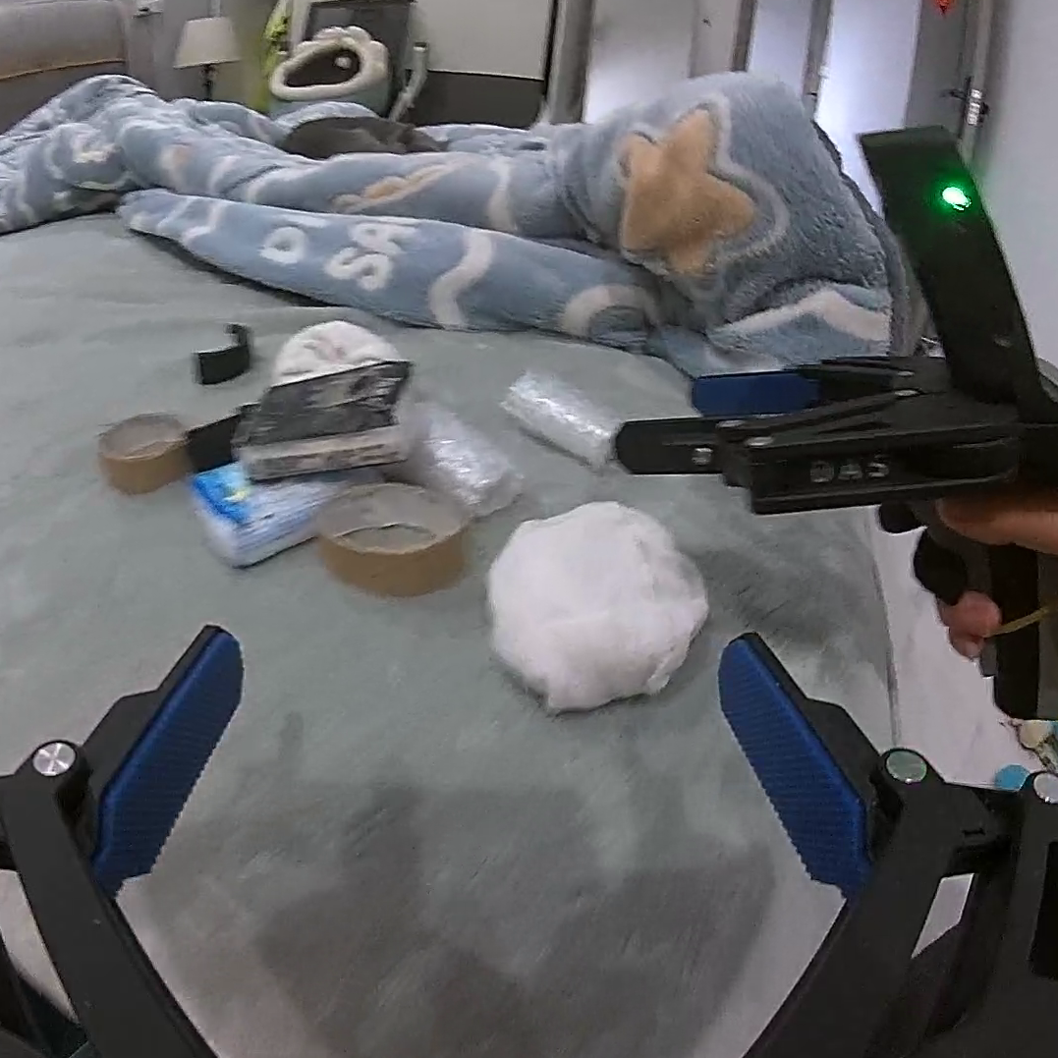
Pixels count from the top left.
**Question:** how wide the cardboard tape roll at [391, 539] is?
A: 0.006 meters B: 0.054 meters C: 0.012 meters D: 0.025 meters
**Answer:** B

**Question:** Which of the blue blanket at [696, 229] and the cardboard tape roll at [391, 539] is at the greater distance from the camera?
A: the blue blanket B: the cardboard tape roll
**Answer:** A

